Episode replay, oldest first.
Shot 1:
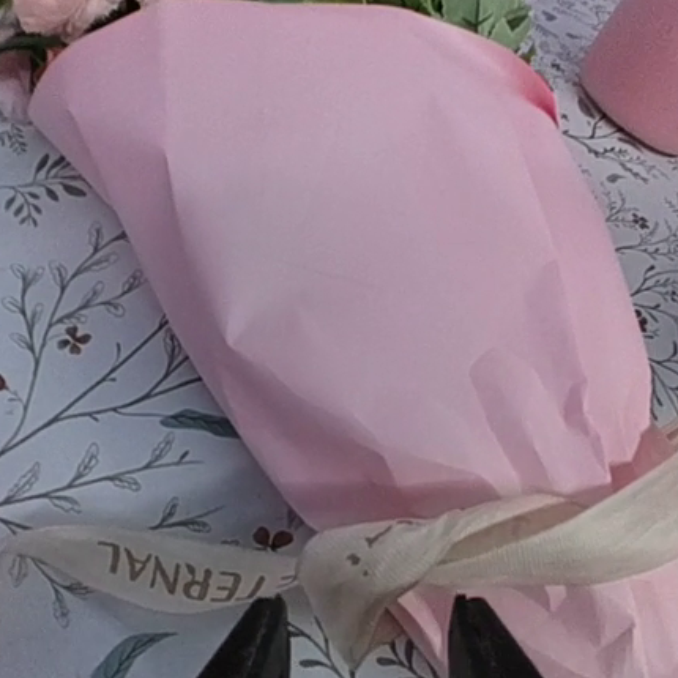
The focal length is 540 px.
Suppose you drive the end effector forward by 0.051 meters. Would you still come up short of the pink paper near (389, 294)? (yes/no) yes
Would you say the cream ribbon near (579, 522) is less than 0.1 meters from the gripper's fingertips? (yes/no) yes
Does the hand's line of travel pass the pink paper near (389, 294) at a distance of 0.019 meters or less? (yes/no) no
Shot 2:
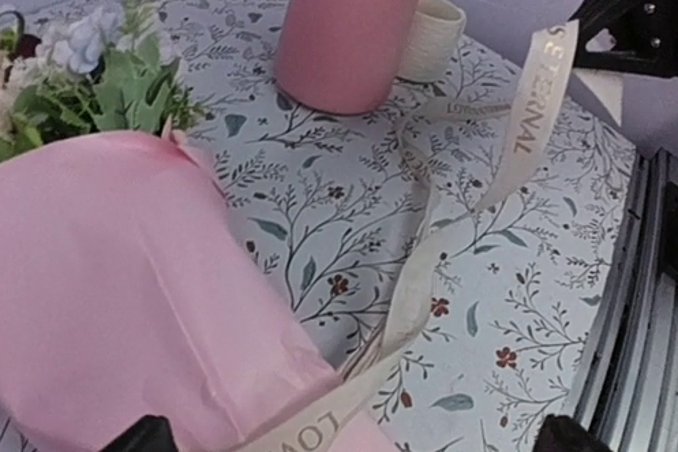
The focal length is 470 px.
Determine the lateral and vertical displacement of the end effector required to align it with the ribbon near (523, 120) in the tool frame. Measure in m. 0.088 right, 0.030 up
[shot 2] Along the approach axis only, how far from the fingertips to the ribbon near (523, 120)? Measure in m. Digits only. 0.168
